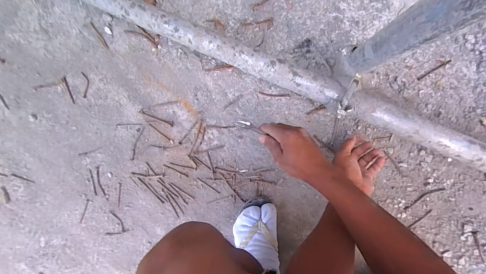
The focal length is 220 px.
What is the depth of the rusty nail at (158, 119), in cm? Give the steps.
Edge pixels: (141, 110), (173, 125)
Actual size ≈ 9.2 cm
Size in the image = sqrt((173 - 141)^2 + (125 - 110)^2) = 35 px
Distance from the camera = focal length * actual size / size in the image = 220 * 9.2 / 35 = 57.8 cm
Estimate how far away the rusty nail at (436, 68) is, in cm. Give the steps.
Edge pixels: (417, 79), (451, 59)
Actual size ≈ 8.7 cm
Size in the image = sqrt((451 - 417)^2 + (79 - 59)^2) = 39 px
Distance from the camera = focal length * actual size / size in the image = 220 * 8.7 / 39 = 49.1 cm
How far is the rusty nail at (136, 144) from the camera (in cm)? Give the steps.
Edge pixels: (143, 125), (131, 160)
Actual size ≈ 9.7 cm
Size in the image = sqrt((143 - 131)^2 + (160 - 125)^2) = 37 px
Distance from the camera = focal length * actual size / size in the image = 220 * 9.7 / 37 = 57.7 cm
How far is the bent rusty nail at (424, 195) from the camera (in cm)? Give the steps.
Edge pixels: (403, 208), (444, 187)
Actual size ≈ 10.6 cm
Size in the image = sqrt((444 - 403)^2 + (208 - 187)^2) = 46 px
Distance from the camera = focal length * actual size / size in the image = 220 * 10.6 / 46 = 50.7 cm
